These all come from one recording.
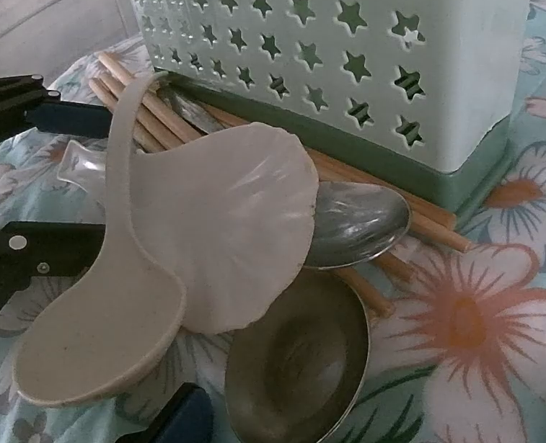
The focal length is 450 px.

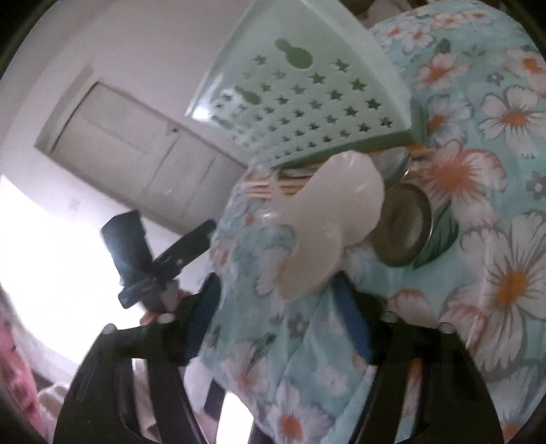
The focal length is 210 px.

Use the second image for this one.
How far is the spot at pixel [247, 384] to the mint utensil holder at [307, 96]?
The Euclidean distance from the spot at pixel [247, 384] to the mint utensil holder at [307, 96] measures 21.9 cm.
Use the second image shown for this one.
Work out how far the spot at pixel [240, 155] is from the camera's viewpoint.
The depth of the spot at pixel [240, 155] is 184.0 cm.
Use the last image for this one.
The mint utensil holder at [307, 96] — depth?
The camera is separated from the mint utensil holder at [307, 96] by 12.2 cm.
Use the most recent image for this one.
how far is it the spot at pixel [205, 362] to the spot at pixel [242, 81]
Measured in 3D, the distance from the spot at pixel [205, 362] to the spot at pixel [242, 81] is 26.2 cm.
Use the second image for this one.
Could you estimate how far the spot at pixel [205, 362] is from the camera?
The spot at pixel [205, 362] sits 17.9 cm from the camera.
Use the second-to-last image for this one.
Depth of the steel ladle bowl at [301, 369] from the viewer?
The steel ladle bowl at [301, 369] appears at a camera distance of 10.5 cm.
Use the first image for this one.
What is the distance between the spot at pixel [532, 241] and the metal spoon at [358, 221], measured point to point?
The distance from the spot at pixel [532, 241] to the metal spoon at [358, 221] is 5.7 cm.
